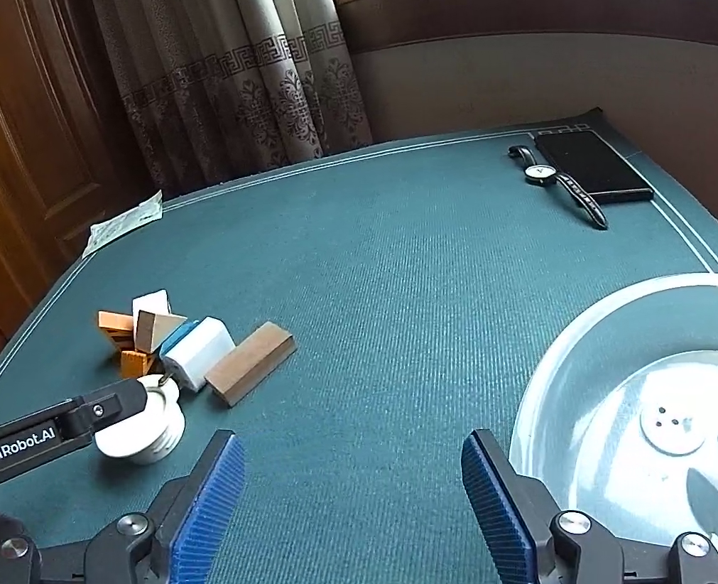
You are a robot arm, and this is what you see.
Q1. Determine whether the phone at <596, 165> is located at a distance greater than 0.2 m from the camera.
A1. yes

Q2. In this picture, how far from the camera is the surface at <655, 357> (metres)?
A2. 0.196 m

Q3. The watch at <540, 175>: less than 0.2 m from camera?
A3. no

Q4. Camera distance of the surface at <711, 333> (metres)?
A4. 0.191 m

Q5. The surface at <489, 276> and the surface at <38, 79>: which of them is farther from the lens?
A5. the surface at <38, 79>

